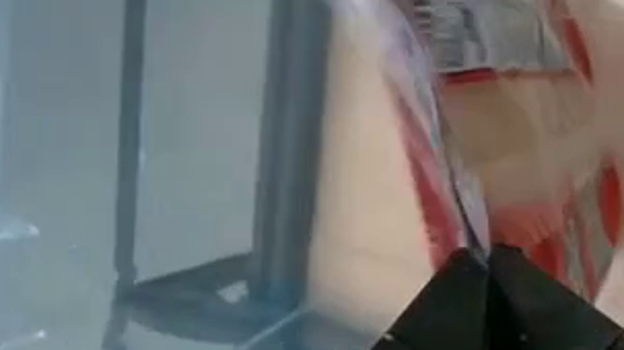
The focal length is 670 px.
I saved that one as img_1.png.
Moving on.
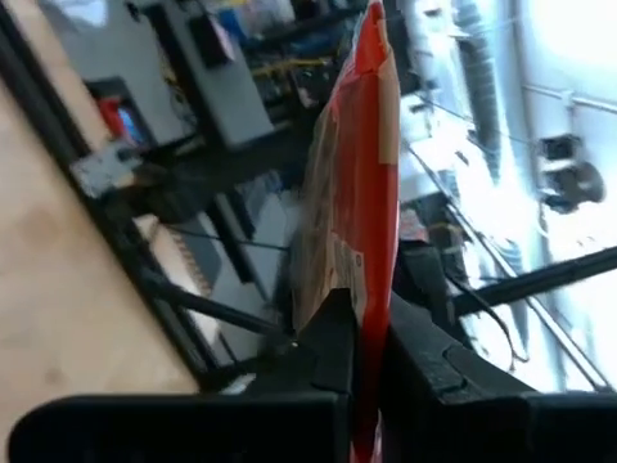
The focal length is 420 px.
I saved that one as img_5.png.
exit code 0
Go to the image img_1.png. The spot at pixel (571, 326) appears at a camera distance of 7.1 centimeters.
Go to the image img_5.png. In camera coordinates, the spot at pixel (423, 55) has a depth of 460.1 centimeters.
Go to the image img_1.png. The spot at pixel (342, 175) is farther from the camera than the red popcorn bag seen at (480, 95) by 19.3 centimeters.
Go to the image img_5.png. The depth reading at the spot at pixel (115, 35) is 265.6 centimeters.
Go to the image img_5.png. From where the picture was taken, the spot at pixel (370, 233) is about 8.6 centimeters away.
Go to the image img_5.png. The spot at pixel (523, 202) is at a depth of 426.4 centimeters.
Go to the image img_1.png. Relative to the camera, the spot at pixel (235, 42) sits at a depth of 33.0 centimeters.
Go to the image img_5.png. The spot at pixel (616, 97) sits 302.4 centimeters from the camera.
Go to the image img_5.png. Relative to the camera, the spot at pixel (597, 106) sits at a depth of 323.0 centimeters.
